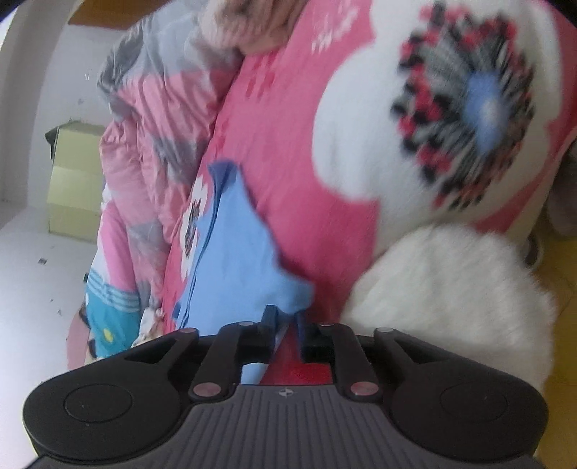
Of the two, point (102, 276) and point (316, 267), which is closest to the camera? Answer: point (316, 267)
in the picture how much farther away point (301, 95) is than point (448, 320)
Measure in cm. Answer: 10.9 cm
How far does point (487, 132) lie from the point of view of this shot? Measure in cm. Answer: 11.3 cm
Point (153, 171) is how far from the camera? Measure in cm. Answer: 73.2 cm
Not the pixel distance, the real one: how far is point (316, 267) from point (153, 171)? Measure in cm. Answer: 74.8 cm
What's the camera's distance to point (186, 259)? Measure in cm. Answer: 59.3 cm
